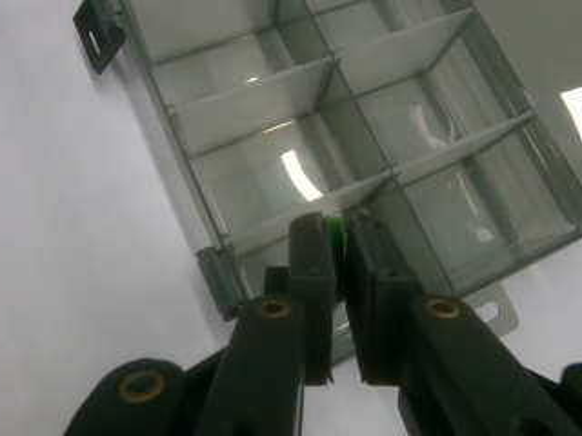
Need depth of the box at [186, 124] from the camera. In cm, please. Maybe 14.1 centimetres.
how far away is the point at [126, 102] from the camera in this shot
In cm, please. It's roughly 17.3 centimetres from the lens.
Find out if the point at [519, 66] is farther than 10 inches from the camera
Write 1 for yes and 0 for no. 0
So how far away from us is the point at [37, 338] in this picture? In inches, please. Somewhere near 5.9 inches.
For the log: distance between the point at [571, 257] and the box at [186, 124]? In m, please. They're about 0.179 metres apart.
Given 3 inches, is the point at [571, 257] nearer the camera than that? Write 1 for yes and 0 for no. 0
